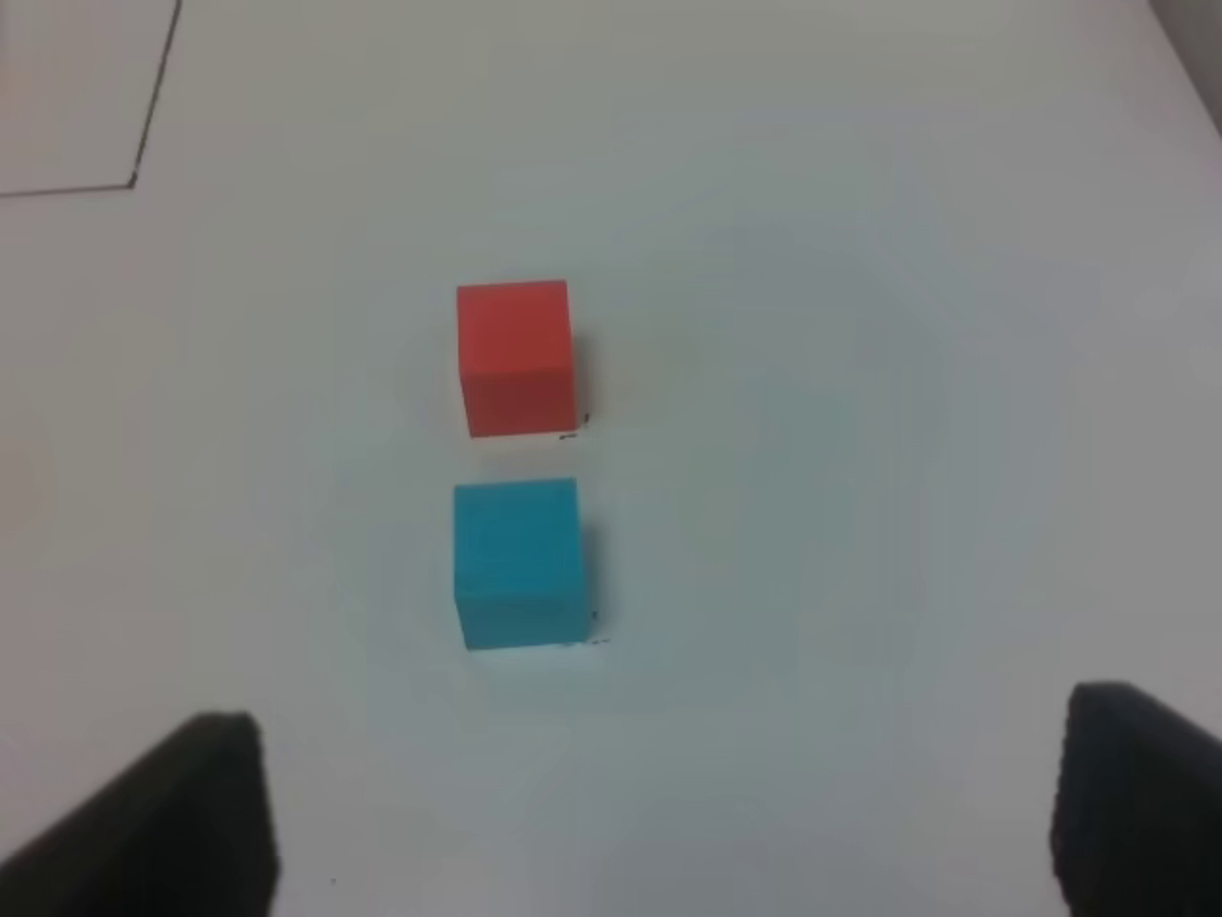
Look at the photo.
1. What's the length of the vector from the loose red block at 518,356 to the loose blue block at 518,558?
Approximately 80 mm.
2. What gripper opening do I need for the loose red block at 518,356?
Approximately 41 mm.
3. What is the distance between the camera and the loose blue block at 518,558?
Approximately 359 mm.
